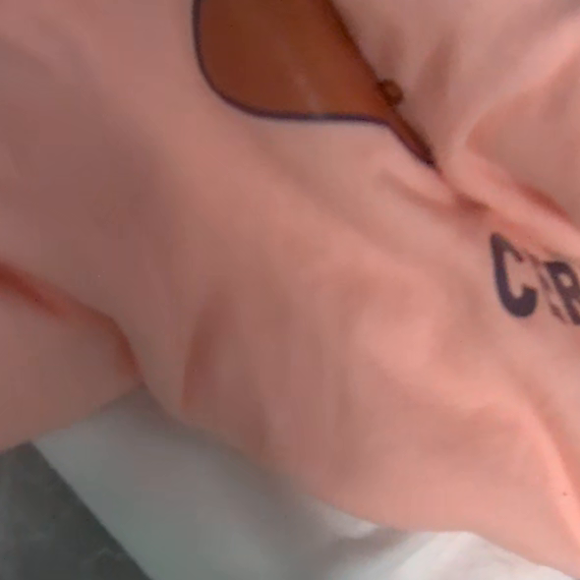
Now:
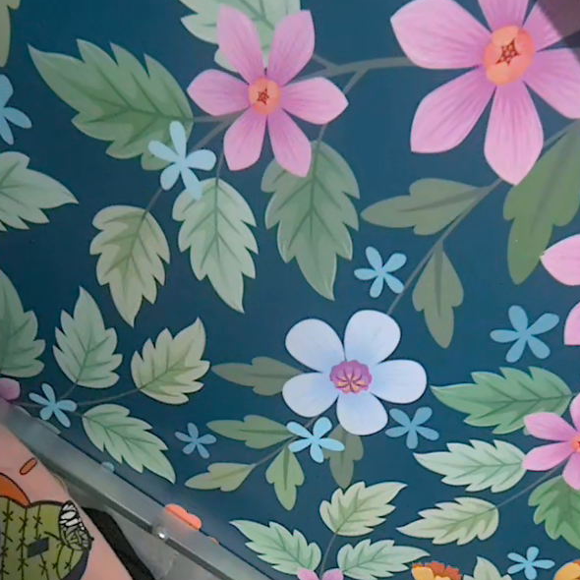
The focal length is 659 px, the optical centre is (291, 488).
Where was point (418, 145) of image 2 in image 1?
out of view
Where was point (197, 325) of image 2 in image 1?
out of view
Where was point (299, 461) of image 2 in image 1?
out of view
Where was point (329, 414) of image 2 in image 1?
out of view
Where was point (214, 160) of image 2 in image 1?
out of view
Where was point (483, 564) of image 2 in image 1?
out of view
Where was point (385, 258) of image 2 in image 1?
out of view
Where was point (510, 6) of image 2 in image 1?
out of view
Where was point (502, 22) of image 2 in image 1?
out of view
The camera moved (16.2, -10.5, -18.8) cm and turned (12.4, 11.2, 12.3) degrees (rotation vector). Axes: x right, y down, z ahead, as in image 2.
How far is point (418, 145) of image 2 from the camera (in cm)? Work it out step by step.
Same point in image 1: out of view, so can't triangulate
Depth: about 30.2 cm
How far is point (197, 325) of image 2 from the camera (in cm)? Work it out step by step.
Same point in image 1: out of view, so can't triangulate
Depth: about 39.6 cm
